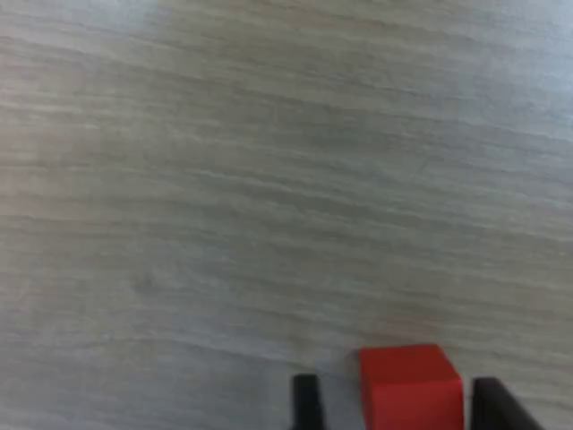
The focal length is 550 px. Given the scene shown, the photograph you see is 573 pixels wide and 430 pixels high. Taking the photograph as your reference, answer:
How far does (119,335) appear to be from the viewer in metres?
0.175

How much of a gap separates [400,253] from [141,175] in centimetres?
8.3

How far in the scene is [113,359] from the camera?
0.176 metres

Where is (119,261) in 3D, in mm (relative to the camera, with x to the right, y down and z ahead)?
(-51, 14, 170)

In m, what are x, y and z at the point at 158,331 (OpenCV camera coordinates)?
(-0.041, 0.036, 0.175)

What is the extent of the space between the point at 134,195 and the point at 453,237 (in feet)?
0.323

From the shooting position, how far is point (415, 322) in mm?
175

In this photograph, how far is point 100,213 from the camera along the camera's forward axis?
0.548 ft

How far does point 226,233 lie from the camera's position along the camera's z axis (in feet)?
0.554

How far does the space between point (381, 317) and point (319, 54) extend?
0.083m

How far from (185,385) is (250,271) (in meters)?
0.044

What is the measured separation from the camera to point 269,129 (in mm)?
163

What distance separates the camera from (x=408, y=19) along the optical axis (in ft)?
0.516

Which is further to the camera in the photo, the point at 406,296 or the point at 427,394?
the point at 406,296

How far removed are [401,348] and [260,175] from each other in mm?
71

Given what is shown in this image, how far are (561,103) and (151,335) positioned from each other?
14.3 centimetres

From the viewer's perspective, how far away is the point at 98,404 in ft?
0.588

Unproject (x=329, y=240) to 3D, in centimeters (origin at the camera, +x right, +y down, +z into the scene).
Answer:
(1.4, 0.7, 17.0)

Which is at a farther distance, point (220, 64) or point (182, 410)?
point (182, 410)

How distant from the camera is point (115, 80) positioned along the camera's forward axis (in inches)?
6.28
